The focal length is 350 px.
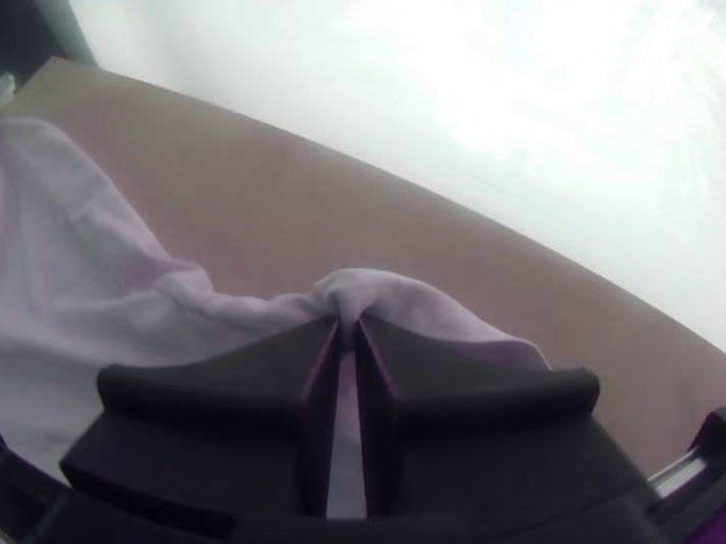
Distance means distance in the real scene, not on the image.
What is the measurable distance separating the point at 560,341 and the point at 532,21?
0.908 ft

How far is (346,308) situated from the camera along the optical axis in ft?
0.35

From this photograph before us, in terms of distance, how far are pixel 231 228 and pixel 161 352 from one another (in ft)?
0.25

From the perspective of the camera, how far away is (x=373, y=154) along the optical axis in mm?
475

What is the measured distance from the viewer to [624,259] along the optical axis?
1.215 ft

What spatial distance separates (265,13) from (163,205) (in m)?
0.35

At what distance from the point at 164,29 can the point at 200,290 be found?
2.024 ft

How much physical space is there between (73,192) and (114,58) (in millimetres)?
771

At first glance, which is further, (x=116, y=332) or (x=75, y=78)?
(x=75, y=78)

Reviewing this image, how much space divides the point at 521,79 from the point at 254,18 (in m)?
0.36

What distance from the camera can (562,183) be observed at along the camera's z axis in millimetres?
355

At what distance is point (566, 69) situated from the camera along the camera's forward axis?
0.804ft

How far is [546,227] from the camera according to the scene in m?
0.41

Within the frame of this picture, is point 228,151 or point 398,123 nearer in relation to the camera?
point 228,151

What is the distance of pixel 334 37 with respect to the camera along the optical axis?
1.144ft

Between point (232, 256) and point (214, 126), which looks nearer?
point (232, 256)

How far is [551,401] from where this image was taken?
0.129 ft

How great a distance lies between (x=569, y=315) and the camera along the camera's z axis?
150mm

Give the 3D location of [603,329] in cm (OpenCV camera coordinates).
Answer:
(12.4, 3.4, 14.6)

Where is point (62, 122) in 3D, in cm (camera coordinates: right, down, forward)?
(-31.9, -14.6, 23.5)

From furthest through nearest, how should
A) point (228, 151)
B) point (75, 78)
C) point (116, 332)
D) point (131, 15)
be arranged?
point (131, 15) → point (75, 78) → point (228, 151) → point (116, 332)

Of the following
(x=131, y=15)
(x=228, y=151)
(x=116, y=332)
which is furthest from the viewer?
(x=131, y=15)

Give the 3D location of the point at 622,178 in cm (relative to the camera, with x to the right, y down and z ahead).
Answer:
(29.5, -9.4, 29.9)
